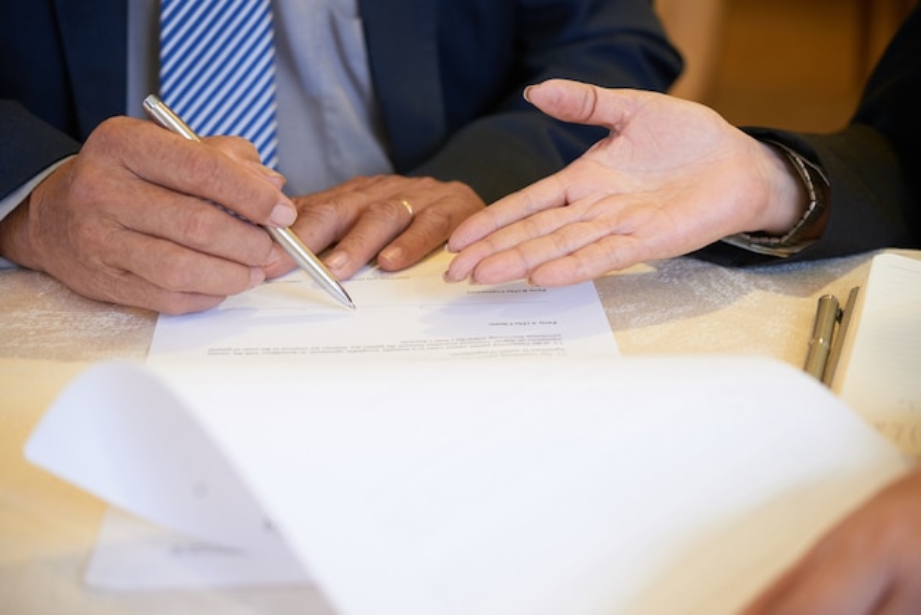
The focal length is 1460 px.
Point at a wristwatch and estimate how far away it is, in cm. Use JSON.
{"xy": [802, 224], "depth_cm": 73.7}
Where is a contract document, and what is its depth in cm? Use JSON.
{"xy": [392, 320], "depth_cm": 67.1}
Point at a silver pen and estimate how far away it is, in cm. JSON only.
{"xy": [275, 233], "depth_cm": 67.9}
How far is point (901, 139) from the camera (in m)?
0.809
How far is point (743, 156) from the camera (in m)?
0.722
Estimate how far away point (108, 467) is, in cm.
52.8
